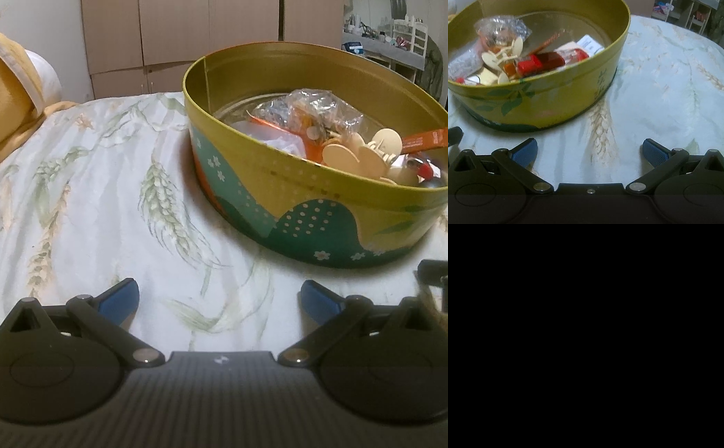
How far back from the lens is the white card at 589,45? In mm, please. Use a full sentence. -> Judging by eye, the white card at 589,45 is 217 millimetres from the camera.
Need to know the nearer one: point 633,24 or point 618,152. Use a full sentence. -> Depth-wise, of point 633,24 and point 618,152, the nearer is point 618,152.
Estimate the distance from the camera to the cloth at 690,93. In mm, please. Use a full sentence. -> Judging by eye, the cloth at 690,93 is 190 millimetres from the camera.
